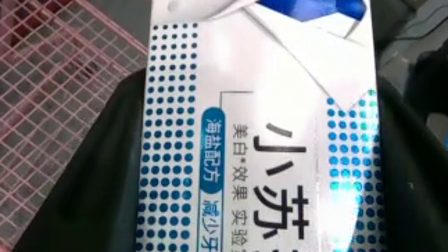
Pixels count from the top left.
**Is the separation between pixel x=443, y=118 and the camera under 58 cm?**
no

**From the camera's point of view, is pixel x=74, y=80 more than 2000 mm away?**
no

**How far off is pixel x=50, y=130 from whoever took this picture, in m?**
Pixel x=50, y=130 sits about 1.258 m away.

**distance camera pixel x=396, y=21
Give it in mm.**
The depth is 1942 mm.

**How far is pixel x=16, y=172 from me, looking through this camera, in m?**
About 1.179 m.

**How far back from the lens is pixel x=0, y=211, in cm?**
The camera is 113.4 cm from pixel x=0, y=211.

